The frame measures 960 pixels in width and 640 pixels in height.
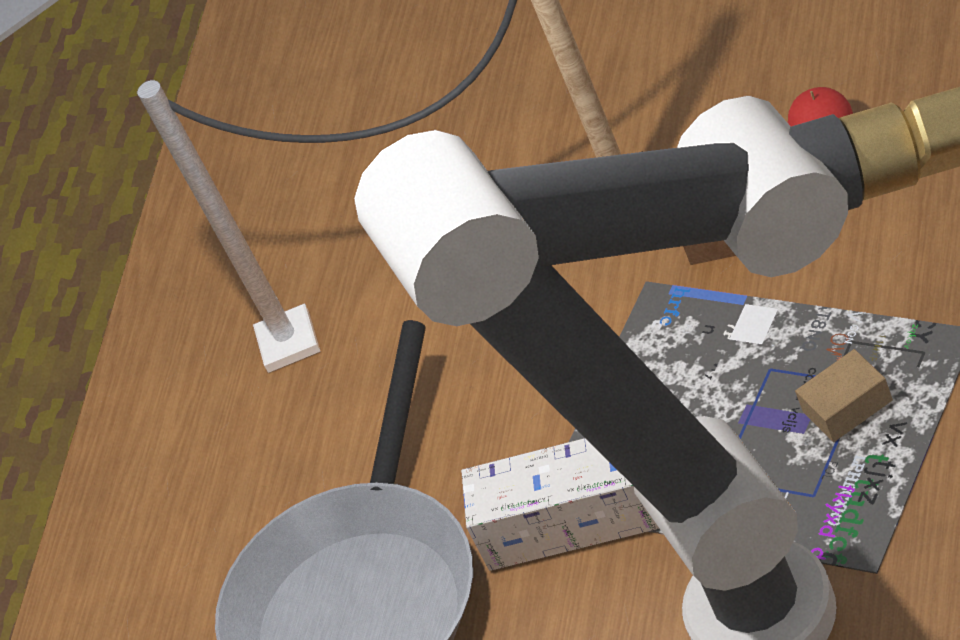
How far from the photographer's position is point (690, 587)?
2736mm

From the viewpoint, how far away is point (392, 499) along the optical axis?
2.901m

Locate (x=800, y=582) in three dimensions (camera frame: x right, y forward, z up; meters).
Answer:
(0.269, 2.704, -0.220)

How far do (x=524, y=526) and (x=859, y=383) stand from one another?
1.045ft

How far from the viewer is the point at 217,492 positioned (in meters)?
3.018

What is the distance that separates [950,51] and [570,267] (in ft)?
1.381

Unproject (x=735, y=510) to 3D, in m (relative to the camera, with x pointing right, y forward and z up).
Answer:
(0.202, 2.546, -0.150)

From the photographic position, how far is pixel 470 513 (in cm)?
281.5

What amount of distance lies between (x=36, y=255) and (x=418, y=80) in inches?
46.98

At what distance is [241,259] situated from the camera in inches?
118.35

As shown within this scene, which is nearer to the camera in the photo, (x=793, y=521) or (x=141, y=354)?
(x=793, y=521)

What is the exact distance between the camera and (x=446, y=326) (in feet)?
10.049

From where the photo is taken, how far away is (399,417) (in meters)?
2.934

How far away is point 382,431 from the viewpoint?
293.1 centimetres

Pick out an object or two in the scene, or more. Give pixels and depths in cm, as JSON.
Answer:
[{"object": "box", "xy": [549, 504], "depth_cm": 279.4}]

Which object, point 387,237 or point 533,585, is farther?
point 533,585

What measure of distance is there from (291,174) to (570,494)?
0.616m

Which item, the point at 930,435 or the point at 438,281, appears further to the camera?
the point at 930,435
